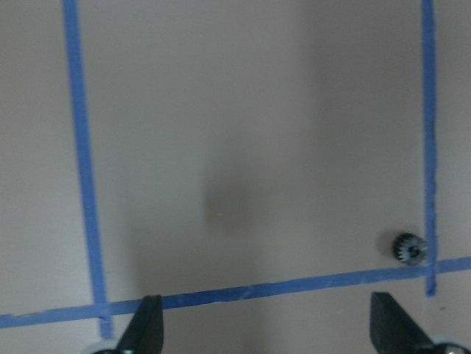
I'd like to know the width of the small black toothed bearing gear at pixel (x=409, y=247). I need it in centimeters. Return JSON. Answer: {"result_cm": 2.4}
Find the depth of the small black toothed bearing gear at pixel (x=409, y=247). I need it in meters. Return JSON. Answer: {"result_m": 0.244}
